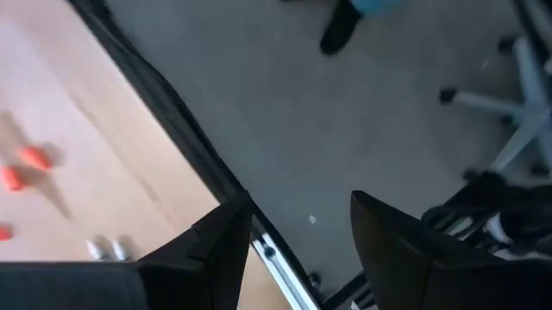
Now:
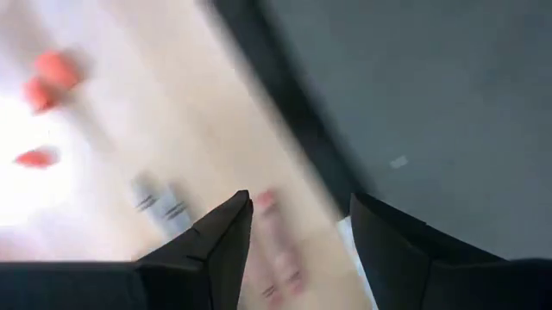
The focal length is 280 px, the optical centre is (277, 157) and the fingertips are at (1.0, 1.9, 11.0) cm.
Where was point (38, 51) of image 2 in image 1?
[18, 147]
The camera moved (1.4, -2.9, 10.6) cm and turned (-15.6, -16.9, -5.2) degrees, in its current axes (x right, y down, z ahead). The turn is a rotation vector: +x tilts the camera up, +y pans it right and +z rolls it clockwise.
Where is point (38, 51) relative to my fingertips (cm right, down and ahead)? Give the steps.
In image 1: (18, 147)
Lens distortion: small
Without the rotation = (18, 147) rotated by (15.6, 16.9, 5.2) degrees = (137, 60)
Parallax in x = 137 − 38 = 99 px
Pixels from centre = 137 − 277 = -140 px
Depth = (focal length × move right − pixels from centre × move ahead) / parallax = (280 × 1.4 − (-140) × 10.6) / 99 = (392 − (-1484)) / 99 = 1876 / 99 = 18.9 cm
Right of the camera ≈ -16.4 cm
Down from the camera ≈ -7.3 cm
Offset = (right, down, depth) − fingertips = (-16.4, -7.3, 18.9) − (1.0, 1.9, 11.0) = (-17.4, -9.2, 7.9) cm
Is that point where the fingertips would close? no
